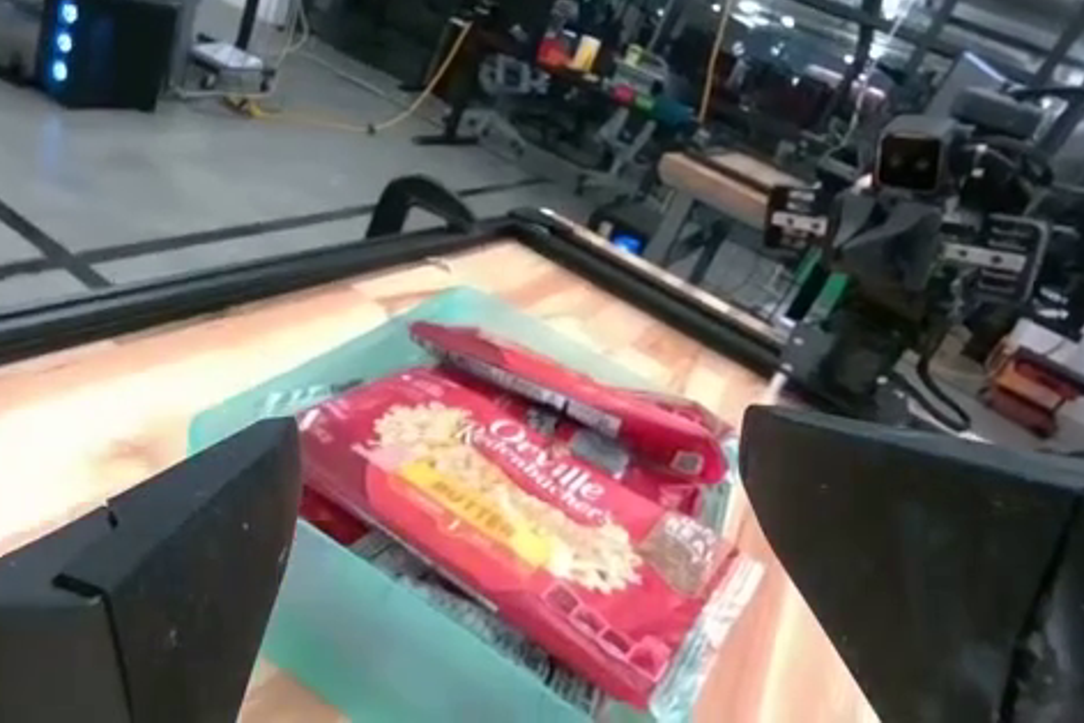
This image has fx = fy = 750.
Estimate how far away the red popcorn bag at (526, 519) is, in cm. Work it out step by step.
Real size ≈ 15.3 cm
Endpoints: (348, 394), (689, 633)
Size in pixels = √((689 − 348)² + (633 − 394)²) = 416 px
Depth = focal length × real size / size in pixels = 750 × 15.3 / 416 = 27.6 cm
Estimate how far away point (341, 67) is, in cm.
366.8
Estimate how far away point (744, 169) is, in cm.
202.7
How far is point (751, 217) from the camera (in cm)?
184.5
